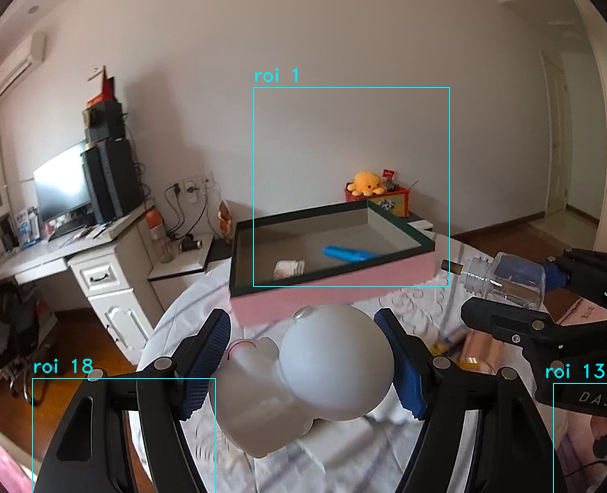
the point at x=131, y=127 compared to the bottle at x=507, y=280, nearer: the bottle at x=507, y=280
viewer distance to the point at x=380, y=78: 48.2 inches
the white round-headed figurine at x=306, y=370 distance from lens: 2.7 inches
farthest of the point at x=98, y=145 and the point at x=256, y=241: the point at x=98, y=145
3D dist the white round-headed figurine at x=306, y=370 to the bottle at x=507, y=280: 4.8 inches
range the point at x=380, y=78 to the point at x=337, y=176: 27.3 inches
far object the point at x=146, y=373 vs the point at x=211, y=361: the point at x=211, y=361
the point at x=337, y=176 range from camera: 55.7 inches
